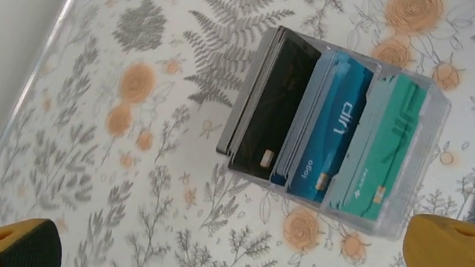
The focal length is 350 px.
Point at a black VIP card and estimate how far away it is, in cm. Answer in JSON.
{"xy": [254, 157], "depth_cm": 22.7}
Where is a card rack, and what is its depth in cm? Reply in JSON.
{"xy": [369, 195], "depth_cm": 22.1}
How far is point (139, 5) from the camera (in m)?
0.369
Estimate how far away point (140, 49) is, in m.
0.358
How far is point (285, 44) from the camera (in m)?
0.222
